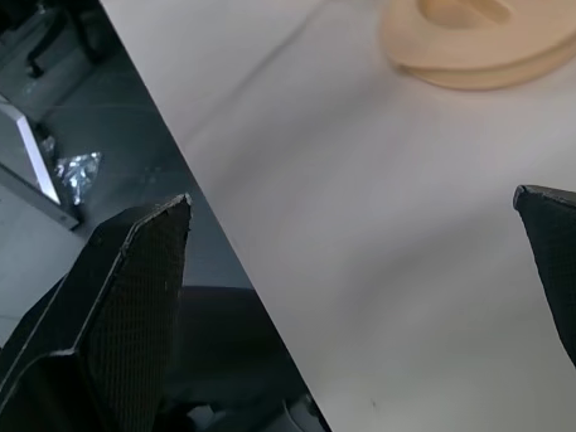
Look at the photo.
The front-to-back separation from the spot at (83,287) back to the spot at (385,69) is 24 centimeters.
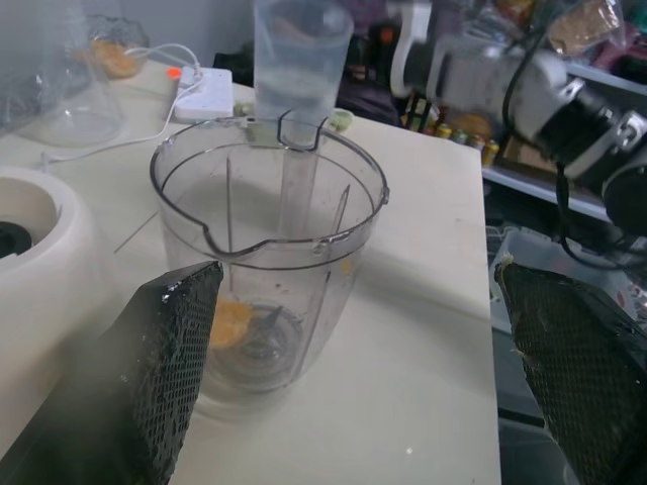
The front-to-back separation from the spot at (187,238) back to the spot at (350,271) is 4 centimeters.
